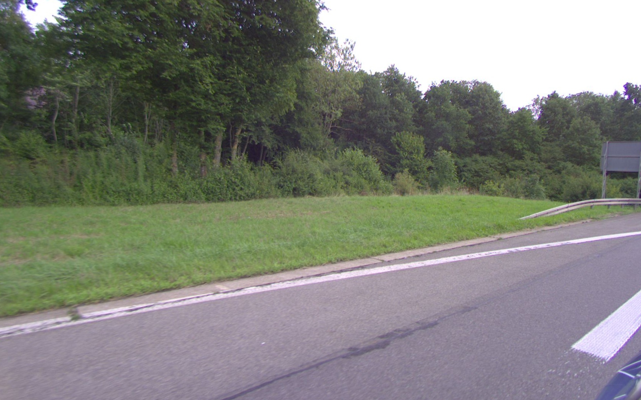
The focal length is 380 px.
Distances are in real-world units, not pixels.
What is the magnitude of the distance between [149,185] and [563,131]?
62721mm

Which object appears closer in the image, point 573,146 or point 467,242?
point 467,242

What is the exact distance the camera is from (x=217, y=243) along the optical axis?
7.64 m

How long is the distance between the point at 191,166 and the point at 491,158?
147 ft

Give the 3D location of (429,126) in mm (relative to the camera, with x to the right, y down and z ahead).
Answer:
(18768, -12175, 64166)

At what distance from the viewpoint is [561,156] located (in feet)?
165

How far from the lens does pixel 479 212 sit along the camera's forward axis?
1575 cm

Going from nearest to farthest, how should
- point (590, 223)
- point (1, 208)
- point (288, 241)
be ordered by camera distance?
point (288, 241) → point (1, 208) → point (590, 223)

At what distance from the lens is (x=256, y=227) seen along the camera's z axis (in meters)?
10.1

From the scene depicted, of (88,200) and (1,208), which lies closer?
(1,208)

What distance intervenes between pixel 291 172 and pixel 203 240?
34.7 feet

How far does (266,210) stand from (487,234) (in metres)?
7.20

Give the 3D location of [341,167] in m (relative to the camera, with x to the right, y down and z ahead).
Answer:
(1.17, -1.73, 20.87)

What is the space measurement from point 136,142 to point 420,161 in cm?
3314

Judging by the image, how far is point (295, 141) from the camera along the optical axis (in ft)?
135

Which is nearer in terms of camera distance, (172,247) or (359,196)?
(172,247)

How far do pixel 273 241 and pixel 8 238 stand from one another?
5140mm

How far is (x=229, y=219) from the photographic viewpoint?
1130 cm

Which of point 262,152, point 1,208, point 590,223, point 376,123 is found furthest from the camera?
point 376,123

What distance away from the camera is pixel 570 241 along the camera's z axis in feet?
32.2

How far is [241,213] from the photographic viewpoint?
12511 mm

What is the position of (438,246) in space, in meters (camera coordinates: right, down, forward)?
(2.77, 1.04, 8.87)

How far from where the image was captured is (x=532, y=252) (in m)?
8.25
